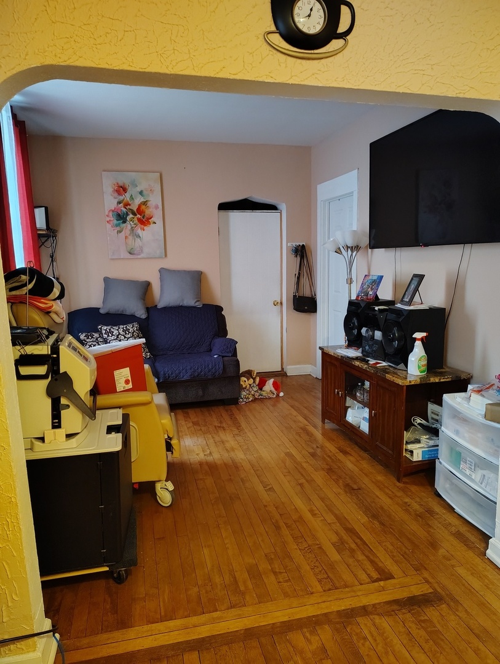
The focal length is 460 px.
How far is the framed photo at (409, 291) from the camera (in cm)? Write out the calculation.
Opposite edges: (420, 273), (403, 306)
True span ≈ 24.8 cm
Span in pixels = sqrt((420 - 403)^2 + (306 - 273)^2) = 37 px
Distance = focal length * true span / span in pixels = 460 * 24.8 / 37 = 308.3 cm
